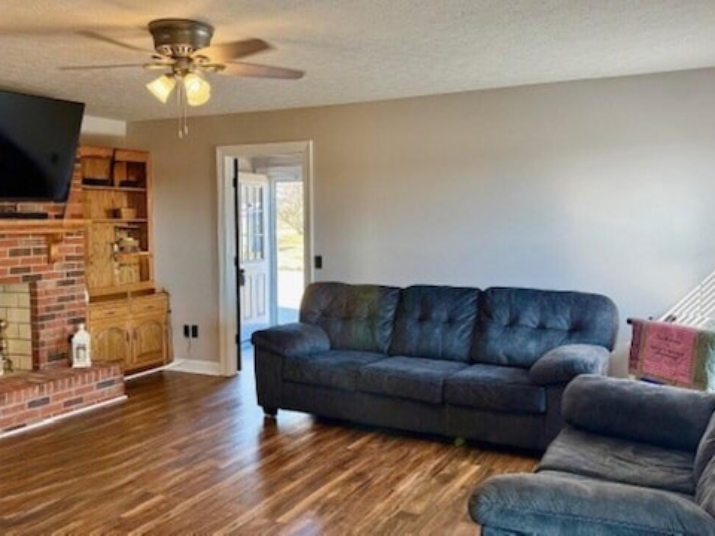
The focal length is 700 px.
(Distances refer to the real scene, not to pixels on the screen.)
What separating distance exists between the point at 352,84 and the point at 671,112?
2077 mm

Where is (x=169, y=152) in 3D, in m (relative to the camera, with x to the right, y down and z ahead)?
(-1.76, -1.07, 6.43)

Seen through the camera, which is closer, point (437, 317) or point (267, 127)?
point (437, 317)

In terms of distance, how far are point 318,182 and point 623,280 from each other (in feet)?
8.12

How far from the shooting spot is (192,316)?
6458mm

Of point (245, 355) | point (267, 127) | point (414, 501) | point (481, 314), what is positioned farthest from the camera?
point (245, 355)

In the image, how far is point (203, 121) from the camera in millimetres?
6237

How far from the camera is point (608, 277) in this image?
4800mm

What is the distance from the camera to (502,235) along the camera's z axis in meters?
5.11

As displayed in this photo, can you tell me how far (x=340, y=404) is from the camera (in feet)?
15.2

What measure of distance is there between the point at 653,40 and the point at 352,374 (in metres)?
2.60

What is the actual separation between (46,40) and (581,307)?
349 centimetres

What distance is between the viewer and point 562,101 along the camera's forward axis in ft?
16.0

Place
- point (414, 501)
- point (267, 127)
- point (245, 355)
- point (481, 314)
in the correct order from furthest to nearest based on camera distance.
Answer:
point (245, 355) → point (267, 127) → point (481, 314) → point (414, 501)

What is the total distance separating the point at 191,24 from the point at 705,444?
2715 mm

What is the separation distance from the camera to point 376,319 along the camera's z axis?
5092mm

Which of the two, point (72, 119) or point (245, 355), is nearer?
point (72, 119)

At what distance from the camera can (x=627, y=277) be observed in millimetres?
4738

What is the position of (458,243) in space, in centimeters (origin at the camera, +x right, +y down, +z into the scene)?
(75, -18, 526)

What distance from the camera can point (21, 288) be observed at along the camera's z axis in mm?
5297

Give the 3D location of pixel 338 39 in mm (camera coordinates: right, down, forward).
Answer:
(-96, -1171, 3571)

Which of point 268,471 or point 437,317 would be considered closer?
point 268,471

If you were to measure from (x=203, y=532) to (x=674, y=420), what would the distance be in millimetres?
2079
